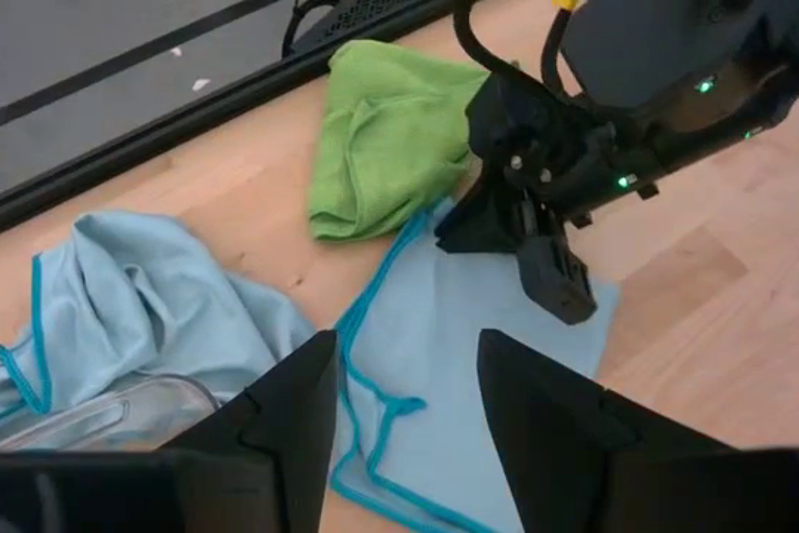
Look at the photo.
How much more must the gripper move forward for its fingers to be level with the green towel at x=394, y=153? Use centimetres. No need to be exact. 29 cm.
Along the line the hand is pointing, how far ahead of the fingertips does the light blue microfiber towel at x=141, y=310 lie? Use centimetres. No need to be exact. 20 cm.
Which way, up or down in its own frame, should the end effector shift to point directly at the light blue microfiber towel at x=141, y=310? Down.
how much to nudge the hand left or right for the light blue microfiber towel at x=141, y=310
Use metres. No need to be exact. 0.16 m to the left.
